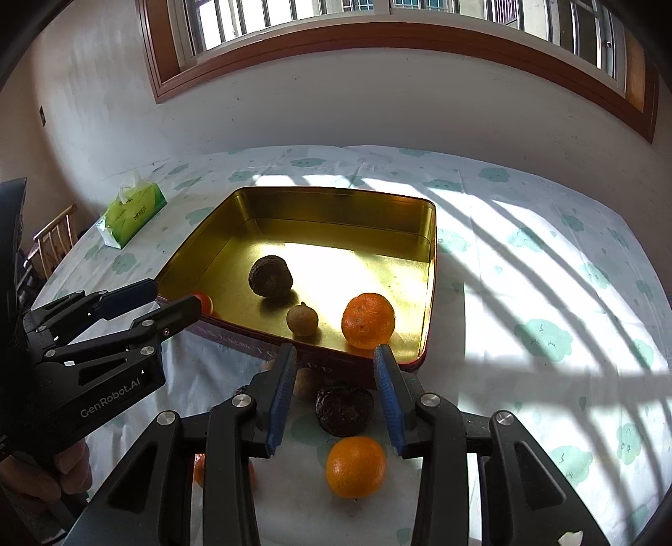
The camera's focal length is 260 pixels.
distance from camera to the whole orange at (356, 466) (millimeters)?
about 114 mm
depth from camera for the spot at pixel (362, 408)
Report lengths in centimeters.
about 14.6 cm
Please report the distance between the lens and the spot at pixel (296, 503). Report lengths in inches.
about 4.8 in
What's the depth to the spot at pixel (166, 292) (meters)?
about 0.214 m
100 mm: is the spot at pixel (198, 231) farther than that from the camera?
yep
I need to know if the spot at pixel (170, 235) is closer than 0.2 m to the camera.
nope
